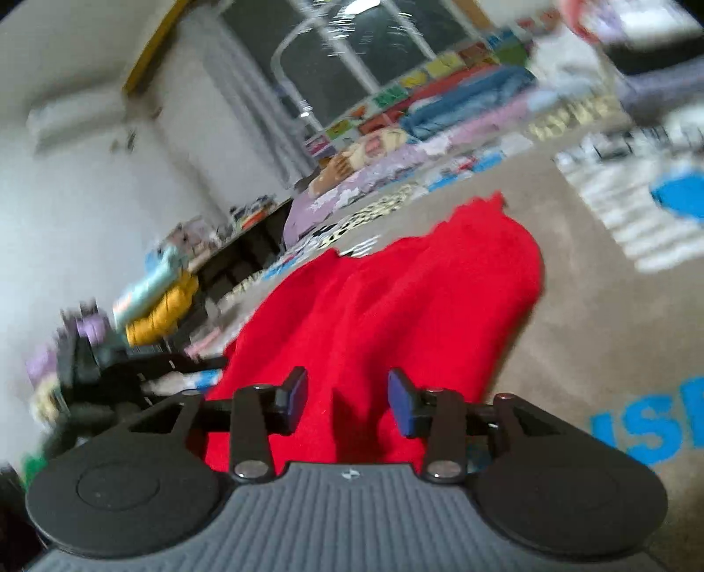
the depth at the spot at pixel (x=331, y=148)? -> 172.4 centimetres.
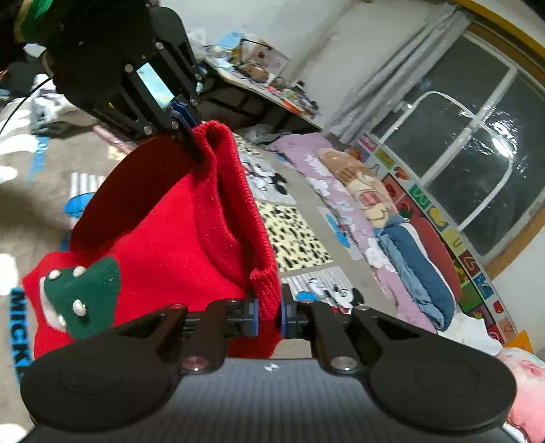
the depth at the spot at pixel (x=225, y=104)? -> 192.9 centimetres.
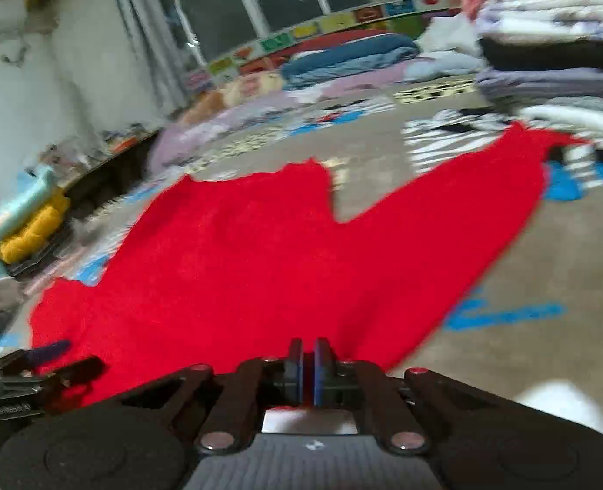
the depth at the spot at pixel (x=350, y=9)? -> 131.4 centimetres.
